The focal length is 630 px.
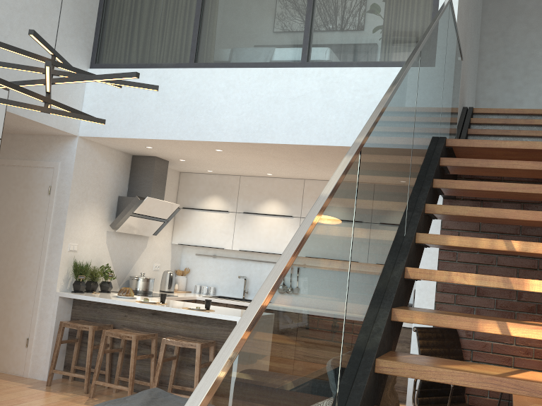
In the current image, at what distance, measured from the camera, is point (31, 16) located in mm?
5646

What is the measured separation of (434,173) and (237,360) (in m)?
2.62

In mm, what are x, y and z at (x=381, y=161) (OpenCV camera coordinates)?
(417, -158, 2351)

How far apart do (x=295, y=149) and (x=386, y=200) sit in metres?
3.28

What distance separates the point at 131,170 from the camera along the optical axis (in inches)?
284

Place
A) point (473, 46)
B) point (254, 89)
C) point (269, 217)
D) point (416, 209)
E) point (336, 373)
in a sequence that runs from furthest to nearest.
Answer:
point (269, 217) > point (473, 46) > point (254, 89) > point (416, 209) > point (336, 373)

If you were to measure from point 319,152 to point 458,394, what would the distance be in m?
2.39

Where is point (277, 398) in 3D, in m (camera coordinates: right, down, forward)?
(0.01, 0.45, 1.44)

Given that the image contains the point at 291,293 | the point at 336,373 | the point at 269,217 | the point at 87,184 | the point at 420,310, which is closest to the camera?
the point at 291,293

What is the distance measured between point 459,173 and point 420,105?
0.94 metres

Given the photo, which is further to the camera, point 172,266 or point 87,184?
point 172,266

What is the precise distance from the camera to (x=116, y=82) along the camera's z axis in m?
3.29

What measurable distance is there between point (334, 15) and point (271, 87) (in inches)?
33.6

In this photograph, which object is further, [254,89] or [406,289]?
[254,89]

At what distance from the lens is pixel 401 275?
270 cm

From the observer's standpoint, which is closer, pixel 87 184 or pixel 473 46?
pixel 87 184

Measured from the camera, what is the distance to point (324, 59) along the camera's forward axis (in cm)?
556

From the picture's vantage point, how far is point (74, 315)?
6.36 m

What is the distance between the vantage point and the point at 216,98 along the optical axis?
584cm

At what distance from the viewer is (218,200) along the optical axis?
8027 mm

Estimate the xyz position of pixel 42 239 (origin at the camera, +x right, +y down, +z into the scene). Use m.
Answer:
(-2.28, 0.37, 6.34)

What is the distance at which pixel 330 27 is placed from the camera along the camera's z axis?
18.3ft

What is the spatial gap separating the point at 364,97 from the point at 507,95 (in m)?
4.41
